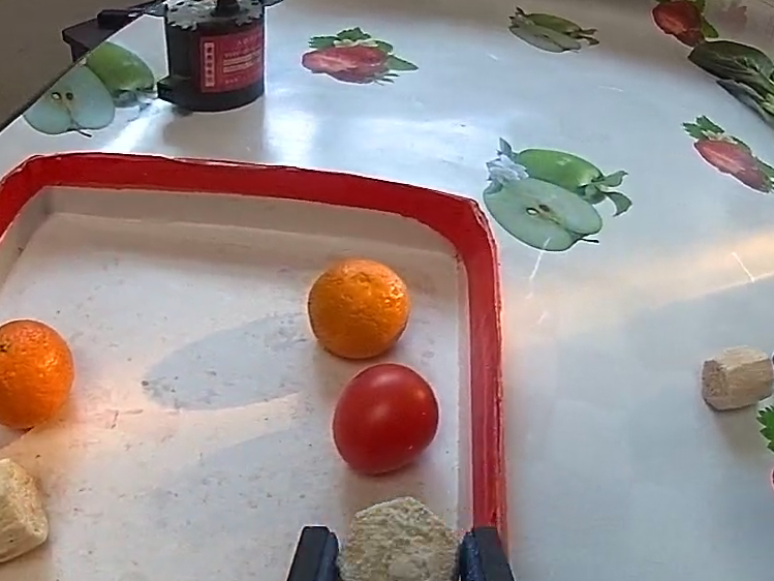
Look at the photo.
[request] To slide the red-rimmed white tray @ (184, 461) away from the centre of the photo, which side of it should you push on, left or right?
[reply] right
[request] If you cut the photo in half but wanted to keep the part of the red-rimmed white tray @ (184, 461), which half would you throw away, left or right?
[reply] right
